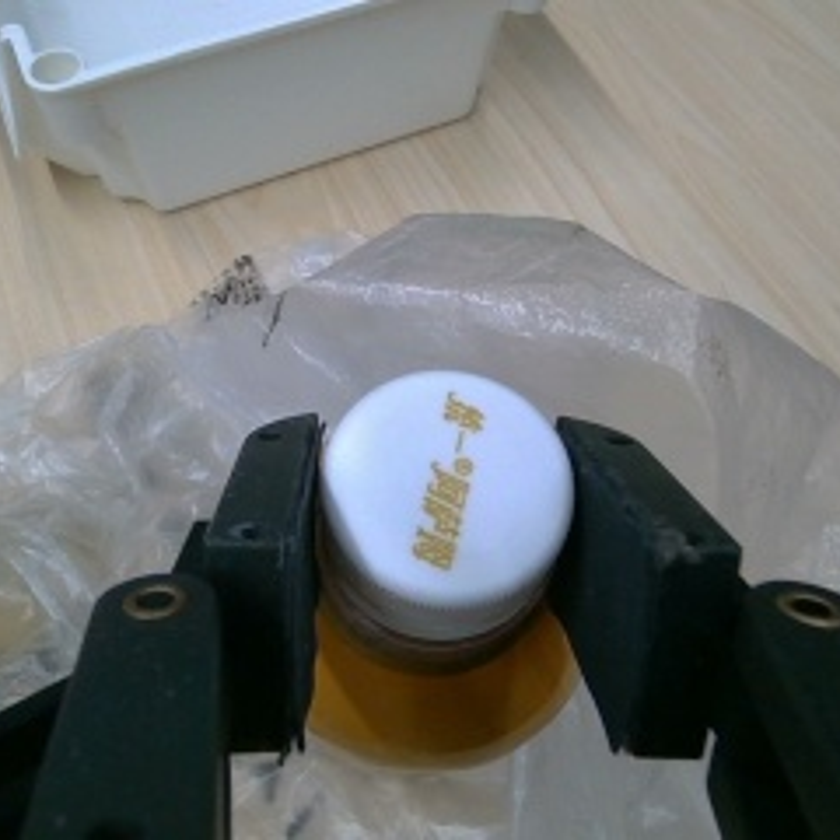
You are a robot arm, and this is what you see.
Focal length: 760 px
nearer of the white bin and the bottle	The bottle.
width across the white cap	0.024 meters.
